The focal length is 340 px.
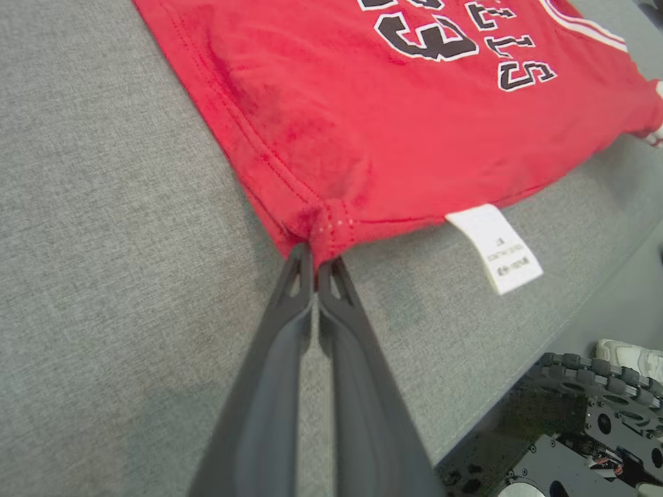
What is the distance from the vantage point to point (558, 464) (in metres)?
0.430

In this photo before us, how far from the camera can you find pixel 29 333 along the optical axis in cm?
10.8

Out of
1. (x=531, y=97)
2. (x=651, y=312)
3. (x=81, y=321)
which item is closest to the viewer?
(x=81, y=321)

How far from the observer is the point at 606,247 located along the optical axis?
27.0 cm

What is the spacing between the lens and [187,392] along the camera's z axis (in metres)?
0.126

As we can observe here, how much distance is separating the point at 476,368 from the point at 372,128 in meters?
0.145

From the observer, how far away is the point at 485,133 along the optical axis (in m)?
0.221

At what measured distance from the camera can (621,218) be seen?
0.284 metres

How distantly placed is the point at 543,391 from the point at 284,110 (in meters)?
0.547

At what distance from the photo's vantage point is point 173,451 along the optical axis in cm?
12.1

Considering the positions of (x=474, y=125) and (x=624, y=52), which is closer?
(x=474, y=125)

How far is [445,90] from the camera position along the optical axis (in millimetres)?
224

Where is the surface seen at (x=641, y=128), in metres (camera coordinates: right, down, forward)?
(0.234, -0.091, 0.262)

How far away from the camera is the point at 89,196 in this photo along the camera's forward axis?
0.415ft

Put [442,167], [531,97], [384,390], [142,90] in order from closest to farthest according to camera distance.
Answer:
[384,390], [142,90], [442,167], [531,97]

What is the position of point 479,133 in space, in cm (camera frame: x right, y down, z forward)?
(9.3, -7.3, 21.9)

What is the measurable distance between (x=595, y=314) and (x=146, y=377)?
0.836 m

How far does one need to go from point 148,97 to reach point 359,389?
0.156m

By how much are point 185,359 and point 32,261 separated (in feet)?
0.223

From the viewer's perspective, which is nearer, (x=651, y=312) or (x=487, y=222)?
(x=487, y=222)

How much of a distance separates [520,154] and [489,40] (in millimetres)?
110

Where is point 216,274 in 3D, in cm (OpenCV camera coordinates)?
(-4.9, 1.1, 13.9)

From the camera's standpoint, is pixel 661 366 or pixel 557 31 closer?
pixel 557 31
